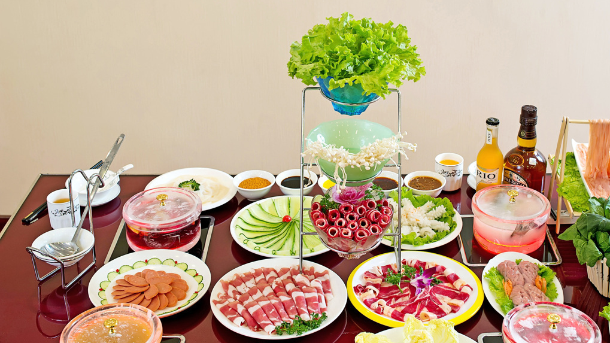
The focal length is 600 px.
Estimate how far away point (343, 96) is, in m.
2.031
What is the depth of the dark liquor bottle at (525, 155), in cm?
268.4
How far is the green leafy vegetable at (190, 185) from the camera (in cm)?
295.3
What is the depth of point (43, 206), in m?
2.658
